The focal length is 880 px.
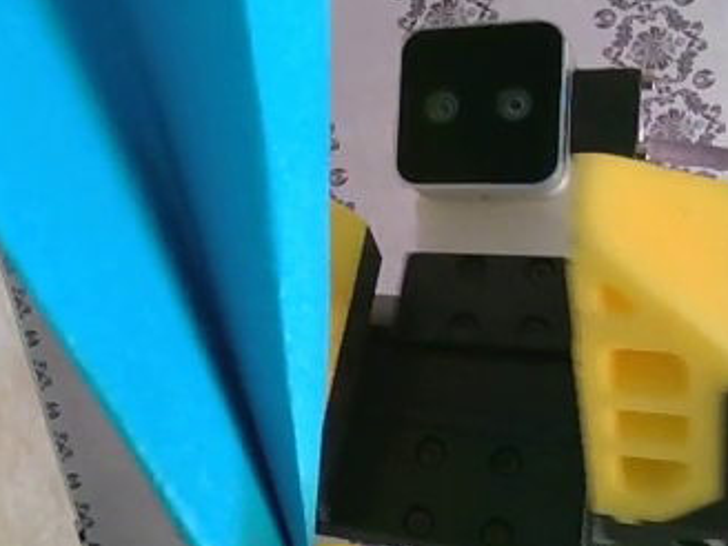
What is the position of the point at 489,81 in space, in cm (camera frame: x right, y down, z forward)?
(2.9, -4.5, 20.6)

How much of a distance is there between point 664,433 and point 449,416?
1.94 inches

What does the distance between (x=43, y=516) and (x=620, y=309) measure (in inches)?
20.33

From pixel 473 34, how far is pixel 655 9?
47.6 centimetres

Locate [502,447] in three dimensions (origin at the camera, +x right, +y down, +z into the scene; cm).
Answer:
(2.6, 3.3, 16.9)

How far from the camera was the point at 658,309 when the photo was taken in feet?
0.390

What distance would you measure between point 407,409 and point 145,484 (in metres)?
0.562

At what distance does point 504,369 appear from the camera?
0.176 metres

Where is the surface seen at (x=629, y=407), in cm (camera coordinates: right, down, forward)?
(3.9, 2.0, 13.2)

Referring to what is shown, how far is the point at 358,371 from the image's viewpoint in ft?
0.600

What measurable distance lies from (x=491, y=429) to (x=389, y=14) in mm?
515

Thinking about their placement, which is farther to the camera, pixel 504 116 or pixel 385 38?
pixel 385 38

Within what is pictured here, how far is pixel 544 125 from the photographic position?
0.656 ft

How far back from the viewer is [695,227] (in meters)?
0.116

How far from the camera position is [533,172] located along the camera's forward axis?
19.8cm

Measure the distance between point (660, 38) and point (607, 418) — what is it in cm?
56.0

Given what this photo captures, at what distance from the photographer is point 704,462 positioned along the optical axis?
0.136 metres

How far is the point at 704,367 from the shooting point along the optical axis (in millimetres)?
123

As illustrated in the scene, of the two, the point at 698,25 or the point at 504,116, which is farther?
the point at 698,25

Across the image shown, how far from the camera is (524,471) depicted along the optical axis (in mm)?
167
